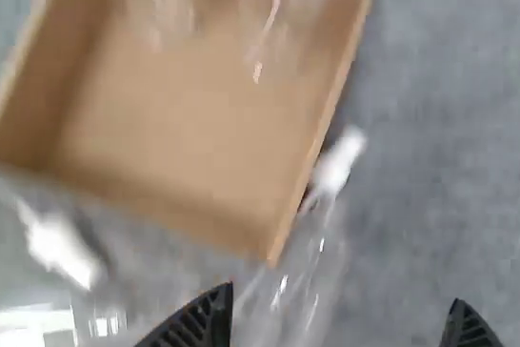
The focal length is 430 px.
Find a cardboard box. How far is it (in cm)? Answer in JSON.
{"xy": [161, 133], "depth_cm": 26.4}
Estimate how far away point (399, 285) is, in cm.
27.0
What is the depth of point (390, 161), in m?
0.279
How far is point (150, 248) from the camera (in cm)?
25.5
